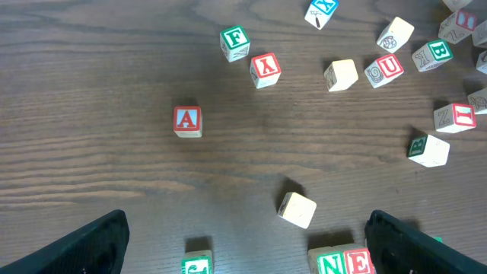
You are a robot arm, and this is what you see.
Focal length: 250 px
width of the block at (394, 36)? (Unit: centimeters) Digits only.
3.5
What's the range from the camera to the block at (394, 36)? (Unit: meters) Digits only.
0.341
